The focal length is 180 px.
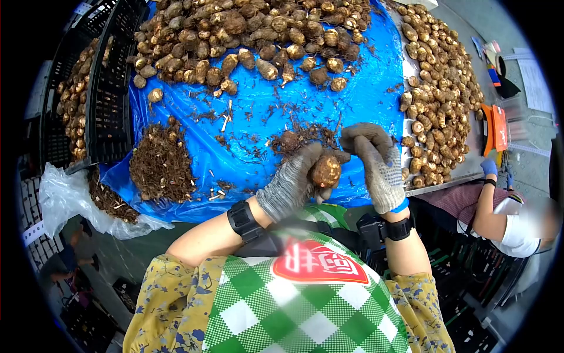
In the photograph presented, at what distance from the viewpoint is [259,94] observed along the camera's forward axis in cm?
41.1

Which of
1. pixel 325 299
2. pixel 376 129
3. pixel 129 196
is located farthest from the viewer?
pixel 129 196

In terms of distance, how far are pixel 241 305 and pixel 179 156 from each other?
1.291ft

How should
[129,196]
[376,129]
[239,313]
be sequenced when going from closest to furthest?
[239,313] → [376,129] → [129,196]

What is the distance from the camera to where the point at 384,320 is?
0.428ft

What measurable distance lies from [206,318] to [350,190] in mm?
415

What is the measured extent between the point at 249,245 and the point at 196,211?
261 millimetres

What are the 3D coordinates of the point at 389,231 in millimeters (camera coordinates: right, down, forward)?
(162, 84, 250)

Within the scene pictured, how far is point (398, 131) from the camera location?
0.454 m

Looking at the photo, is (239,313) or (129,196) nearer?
(239,313)

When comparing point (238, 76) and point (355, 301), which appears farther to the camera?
point (238, 76)

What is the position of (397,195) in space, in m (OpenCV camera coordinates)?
(0.156, 0.023, 0.224)

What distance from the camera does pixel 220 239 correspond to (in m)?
0.236

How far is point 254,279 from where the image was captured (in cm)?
17.1

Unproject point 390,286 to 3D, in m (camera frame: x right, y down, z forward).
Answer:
(0.158, 0.167, 0.210)

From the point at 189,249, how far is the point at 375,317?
263 millimetres

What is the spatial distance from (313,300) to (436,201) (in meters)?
0.827

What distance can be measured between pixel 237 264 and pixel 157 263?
0.139m

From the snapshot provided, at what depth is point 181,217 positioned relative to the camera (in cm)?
40.4

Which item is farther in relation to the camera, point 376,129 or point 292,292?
point 376,129

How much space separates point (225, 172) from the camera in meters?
0.440

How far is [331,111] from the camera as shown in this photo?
17.07 inches

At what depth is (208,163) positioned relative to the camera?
43.3 cm
